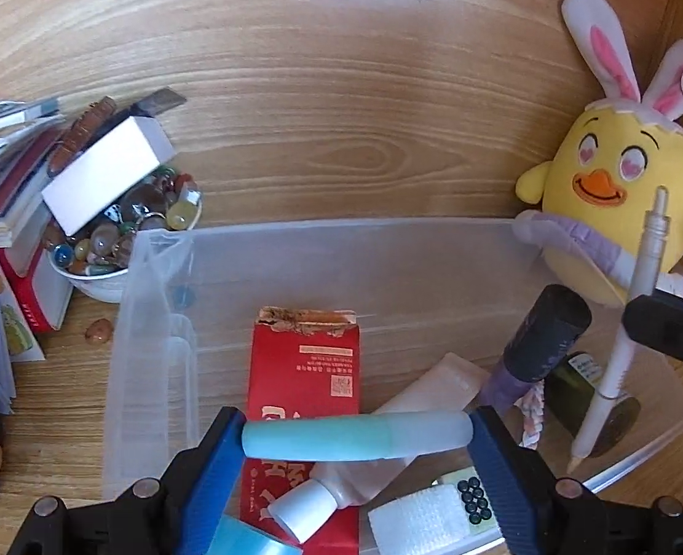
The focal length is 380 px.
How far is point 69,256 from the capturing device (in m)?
0.183

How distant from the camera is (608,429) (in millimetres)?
149

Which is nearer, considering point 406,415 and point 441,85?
point 406,415

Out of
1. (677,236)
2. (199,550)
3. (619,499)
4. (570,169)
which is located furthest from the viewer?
(570,169)

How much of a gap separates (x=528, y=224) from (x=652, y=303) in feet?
0.411

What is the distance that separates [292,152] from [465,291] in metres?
0.164

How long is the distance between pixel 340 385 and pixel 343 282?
0.063 metres

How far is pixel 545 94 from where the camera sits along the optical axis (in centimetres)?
28.1

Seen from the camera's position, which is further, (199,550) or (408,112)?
(408,112)

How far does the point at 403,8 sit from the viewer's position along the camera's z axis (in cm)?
21.7

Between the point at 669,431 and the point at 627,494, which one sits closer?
the point at 669,431

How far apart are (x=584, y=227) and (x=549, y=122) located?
0.135m

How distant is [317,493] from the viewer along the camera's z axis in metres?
0.135

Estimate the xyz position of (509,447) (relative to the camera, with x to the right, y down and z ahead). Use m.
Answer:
(0.044, 0.044, 0.084)

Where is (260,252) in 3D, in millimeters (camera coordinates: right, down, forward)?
(-41, -13, 190)

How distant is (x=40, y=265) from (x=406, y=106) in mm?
282

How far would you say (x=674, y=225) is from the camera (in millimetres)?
197

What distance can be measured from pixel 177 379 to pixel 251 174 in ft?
0.544

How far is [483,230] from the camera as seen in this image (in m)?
0.216

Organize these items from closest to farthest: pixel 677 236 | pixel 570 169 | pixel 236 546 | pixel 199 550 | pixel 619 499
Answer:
1. pixel 199 550
2. pixel 236 546
3. pixel 619 499
4. pixel 677 236
5. pixel 570 169

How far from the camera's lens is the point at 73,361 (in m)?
0.194

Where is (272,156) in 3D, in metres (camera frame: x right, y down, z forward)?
(-0.053, -0.093, 0.275)

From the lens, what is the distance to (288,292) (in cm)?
21.3
